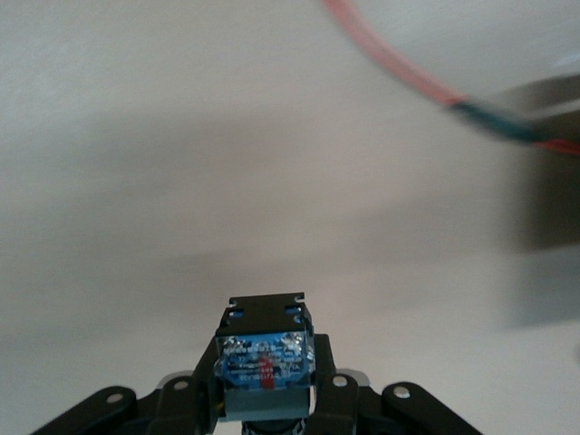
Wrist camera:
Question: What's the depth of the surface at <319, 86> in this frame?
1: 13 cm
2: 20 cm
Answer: 2

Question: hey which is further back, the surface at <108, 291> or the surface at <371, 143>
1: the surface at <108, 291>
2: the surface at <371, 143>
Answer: 1

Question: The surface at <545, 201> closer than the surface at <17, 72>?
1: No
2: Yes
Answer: 1

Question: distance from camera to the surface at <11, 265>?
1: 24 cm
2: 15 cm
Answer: 1

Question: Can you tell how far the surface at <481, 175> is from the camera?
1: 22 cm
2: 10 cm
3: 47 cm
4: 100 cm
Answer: 1

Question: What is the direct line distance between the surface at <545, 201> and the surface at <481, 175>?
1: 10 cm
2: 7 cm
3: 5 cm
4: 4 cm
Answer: 3

